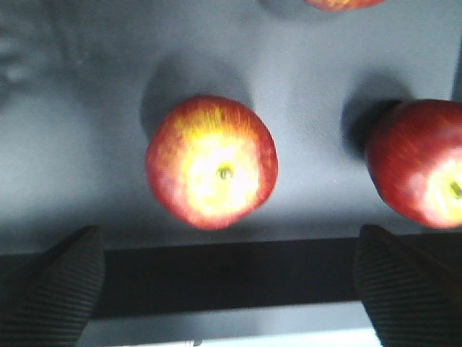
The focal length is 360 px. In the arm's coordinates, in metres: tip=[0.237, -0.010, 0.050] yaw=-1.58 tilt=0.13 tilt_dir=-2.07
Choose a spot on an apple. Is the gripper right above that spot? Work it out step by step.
Apple: pixel (212, 159)
Spot straight below the gripper: (214, 178)
Error right in the image ≈ 0.000 m
Error up in the image ≈ 0.009 m
Image right, in the arm's axes = (cos(yaw), sin(yaw)) = (cos(-1.58), sin(-1.58)) = (-0.009, -1.000)
Image up, in the arm's axes = (-sin(yaw), cos(yaw)) = (1.000, -0.009)
Move = error right · image right + error up · image up = 0.000 · (-0.009, -1.000) + 0.009 · (1.000, -0.009) = (0.009, 0.000) m
Goal = tip + move = (0.237, -0.010) + (0.009, 0.000) = (0.246, -0.010) m
Distance to move = √(0.009² + 0.000²) = 0.009 m
Lined up (within 0.02 m)? 0.009 < 0.02, so yes
